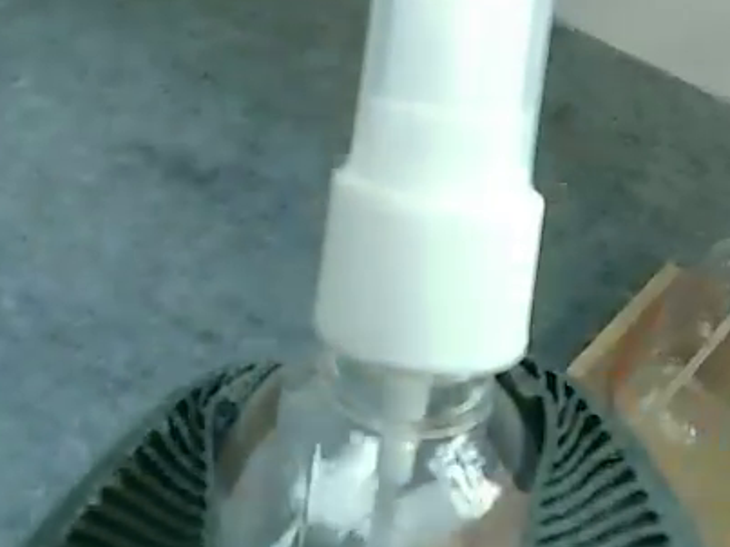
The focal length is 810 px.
[request] Distance of the surface at (42,29) relative to the surface at (211,453) in m?
[reply] About 0.360 meters.
[request] Please tell me the depth of the surface at (9,495) as seen from the camera. Measure in m.
[reply] About 0.276 meters.
[request] is the surface at (441,524) closer than 0.13 meters to the camera
[reply] Yes.
[request] Distance of the surface at (558,180) from the lens in m?
[reply] About 0.358 meters.
[request] What's the z-distance of the surface at (180,140) from the camera in m?
[reply] About 0.363 meters.
[request] I'm wondering how far the surface at (9,495) is from the surface at (441,524). Measure in m.
[reply] About 0.222 meters.
[request] What's the camera depth reading for the surface at (42,29) in m?
[reply] About 0.402 meters.
[request] Are the camera and the surface at (312,455) separated by more than 0.047 meters?
[reply] Yes.
